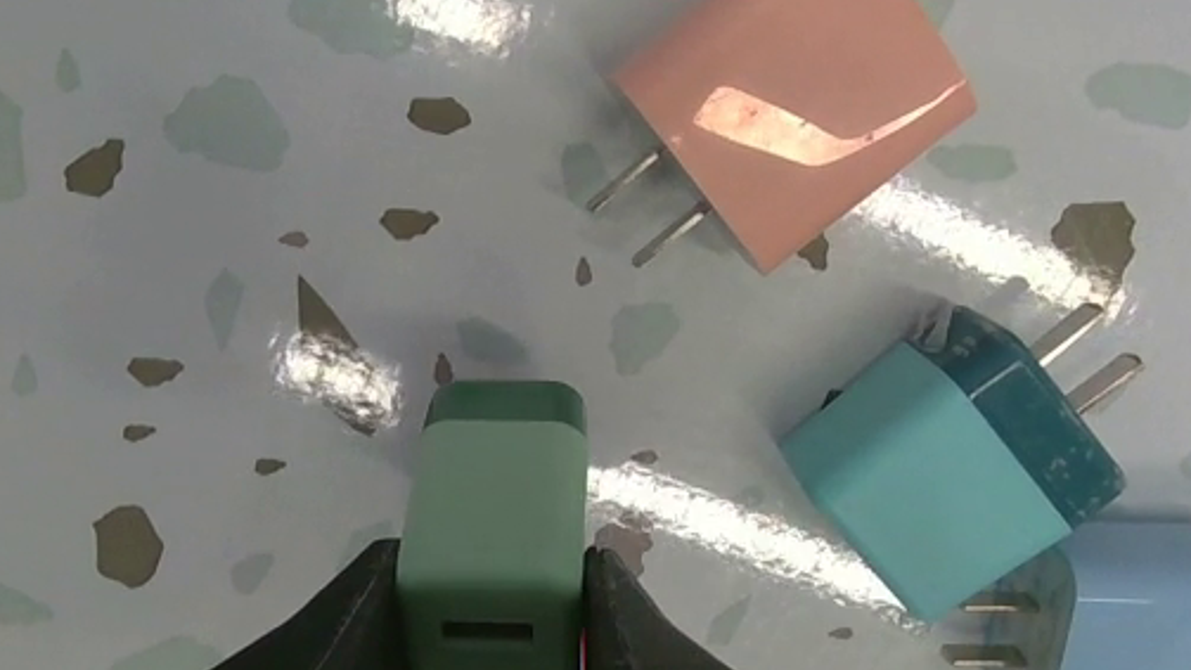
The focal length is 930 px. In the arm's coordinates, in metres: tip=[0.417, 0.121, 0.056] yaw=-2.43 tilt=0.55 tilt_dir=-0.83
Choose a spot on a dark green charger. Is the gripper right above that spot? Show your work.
Dark green charger: pixel (496, 507)
Where the gripper would land: (494, 560)
Offset right in the picture ≈ 0.001 m
Offset up in the picture ≈ 0.015 m
Picture right, in the arm's axes = (cos(yaw), sin(yaw)) = (cos(-2.43), sin(-2.43)) = (-0.757, -0.653)
Picture up, in the arm's axes = (-sin(yaw), cos(yaw)) = (0.653, -0.757)
Move = offset right × picture right + offset up × picture up = 0.001 × (-0.757, -0.653) + 0.015 × (0.653, -0.757) = (0.009, -0.012) m
Goal = tip + move = (0.417, 0.121) + (0.009, -0.012) = (0.426, 0.109) m
Length of the move = √(0.009² + (-0.012)²) = 0.015 m
Lined up (within 0.02 m)? 0.015 < 0.02, so yes
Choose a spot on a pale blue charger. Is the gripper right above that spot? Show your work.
Pale blue charger: pixel (1159, 626)
Where the gripper would land: (494, 560)
Offset right in the picture ≈ 0.122 m
Offset up in the picture ≈ -0.019 m
Picture right, in the arm's axes = (cos(yaw), sin(yaw)) = (cos(-2.43), sin(-2.43)) = (-0.757, -0.653)
Picture up, in the arm's axes = (-sin(yaw), cos(yaw)) = (0.653, -0.757)
Move = offset right × picture right + offset up × picture up = 0.122 × (-0.757, -0.653) + (-0.019) × (0.653, -0.757) = (-0.105, -0.065) m
Goal = tip + move = (0.417, 0.121) + (-0.105, -0.065) = (0.312, 0.056) m
Length of the move = √((-0.105)² + (-0.065)²) = 0.123 m
Lined up (within 0.02 m)? 0.123 ≥ 0.02, so no
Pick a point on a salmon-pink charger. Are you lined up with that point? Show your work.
Salmon-pink charger: pixel (796, 81)
Where the gripper would land: (494, 560)
Offset right in the picture ≈ 0.046 m
Offset up in the picture ≈ 0.074 m
Picture right, in the arm's axes = (cos(yaw), sin(yaw)) = (cos(-2.43), sin(-2.43)) = (-0.757, -0.653)
Picture up, in the arm's axes = (-sin(yaw), cos(yaw)) = (0.653, -0.757)
Move = offset right × picture right + offset up × picture up = 0.046 × (-0.757, -0.653) + 0.074 × (0.653, -0.757) = (0.013, -0.086) m
Goal = tip + move = (0.417, 0.121) + (0.013, -0.086) = (0.430, 0.035) m
Length of the move = √(0.013² + (-0.086)²) = 0.087 m
Lined up (within 0.02 m)? 0.087 ≥ 0.02, so no
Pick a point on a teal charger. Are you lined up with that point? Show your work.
Teal charger: pixel (922, 495)
Where the gripper would land: (494, 560)
Offset right in the picture ≈ 0.075 m
Offset up in the picture ≈ 0.006 m
Picture right, in the arm's axes = (cos(yaw), sin(yaw)) = (cos(-2.43), sin(-2.43)) = (-0.757, -0.653)
Picture up, in the arm's axes = (-sin(yaw), cos(yaw)) = (0.653, -0.757)
Move = offset right × picture right + offset up × picture up = 0.075 × (-0.757, -0.653) + 0.006 × (0.653, -0.757) = (-0.053, -0.054) m
Goal = tip + move = (0.417, 0.121) + (-0.053, -0.054) = (0.364, 0.067) m
Length of the move = √((-0.053)² + (-0.054)²) = 0.076 m
Lined up (within 0.02 m)? 0.076 ≥ 0.02, so no
